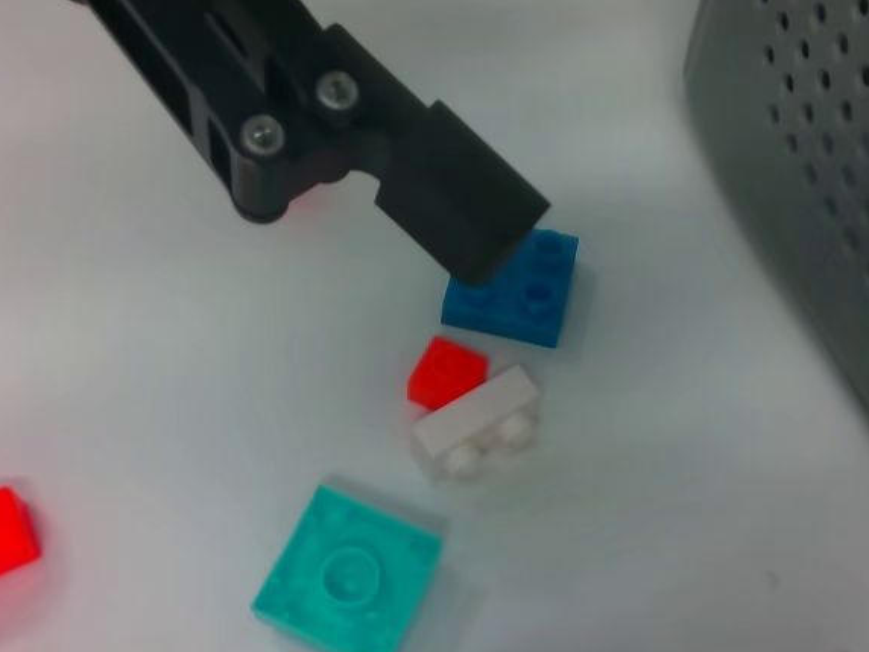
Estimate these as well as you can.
Q1. Measure the width of the small red block @ 447,373 from the image. (Unit: millimetres) No need to be exact. Just the number.
A1. 15

Q2. the depth at the small red block @ 447,373 in millimetres? No need to be exact. Just the number.
A2. 227

Q3. If you measured straight from the white block @ 477,427 to the blue block @ 517,289 with a ruler, what would you get in millimetres? No need to be exact. Just the number.
A3. 44

